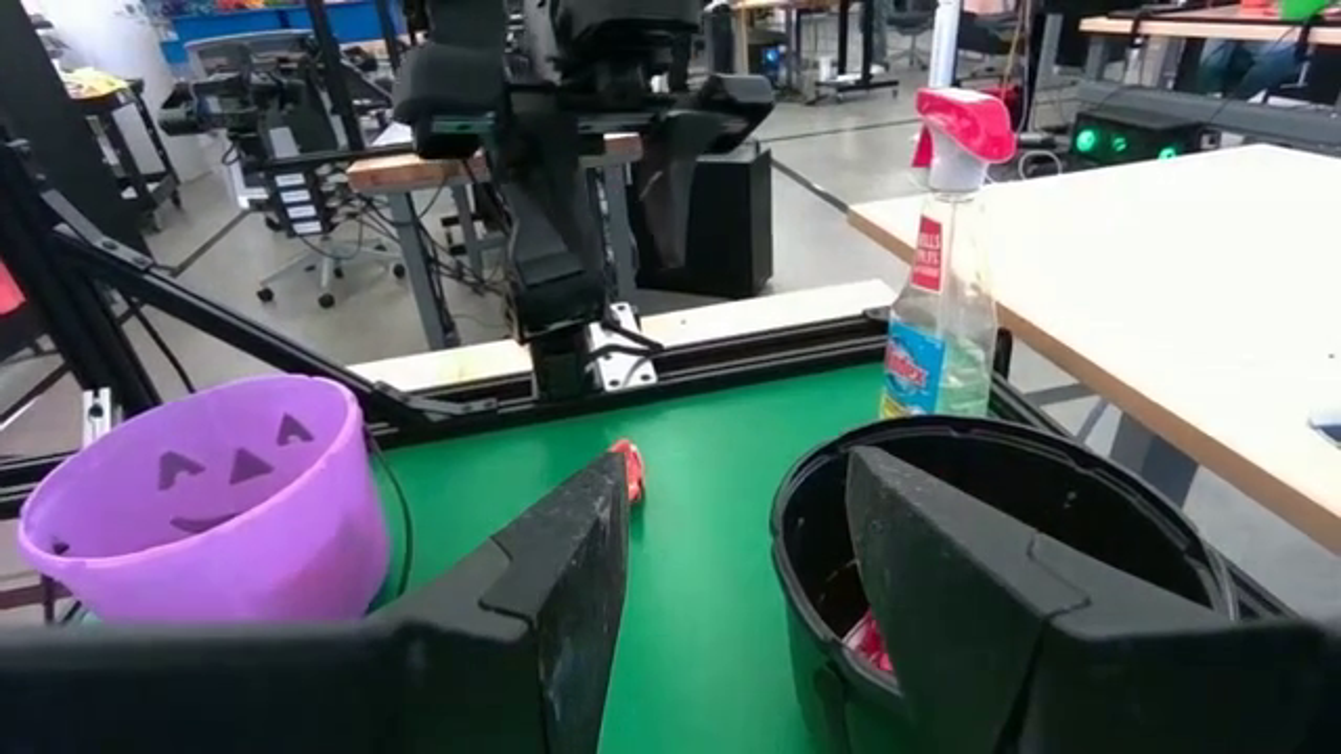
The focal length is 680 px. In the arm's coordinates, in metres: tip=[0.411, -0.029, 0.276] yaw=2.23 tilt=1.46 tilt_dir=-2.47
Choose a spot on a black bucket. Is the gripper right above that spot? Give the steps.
Black bucket: at (1017, 468)
Spot straight below the gripper: below the image
Gap right in the image ≈ 0.157 m
Gap up in the image ≈ 0.203 m
Image right, in the arm's axes = (cos(yaw), sin(yaw)) = (cos(2.23), sin(2.23)) = (-0.612, 0.790)
Image up, in the arm's axes = (-sin(yaw), cos(yaw)) = (-0.790, -0.612)
Move = gap right · image right + gap up · image up = 0.157 · (-0.612, 0.790) + 0.203 · (-0.790, -0.612) = (-0.256, 0.000) m
Goal = tip + move = (0.411, -0.029) + (-0.256, 0.000) = (0.155, -0.029) m
Distance to move = √((-0.256)² + 0.000²) = 0.256 m
Lined up (within 0.02 m)? 0.256 ≥ 0.02, so no
